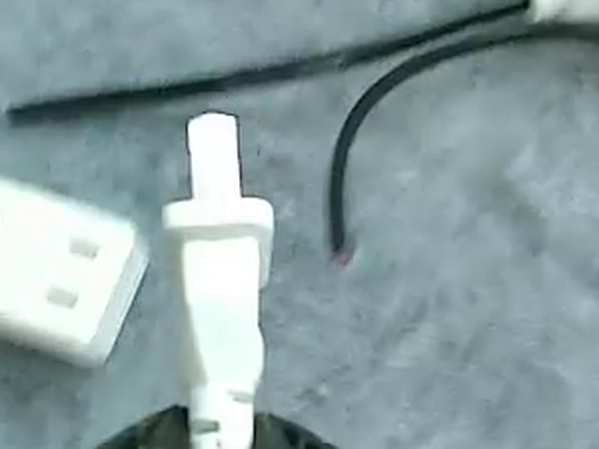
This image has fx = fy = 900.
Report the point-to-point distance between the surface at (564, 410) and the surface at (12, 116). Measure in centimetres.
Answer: 15.5 cm
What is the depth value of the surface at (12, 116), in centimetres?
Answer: 23.6 cm
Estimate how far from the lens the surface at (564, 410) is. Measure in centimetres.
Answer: 21.0 cm
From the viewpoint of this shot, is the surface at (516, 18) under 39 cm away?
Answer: yes
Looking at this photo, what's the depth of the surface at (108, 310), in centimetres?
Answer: 19.3 cm
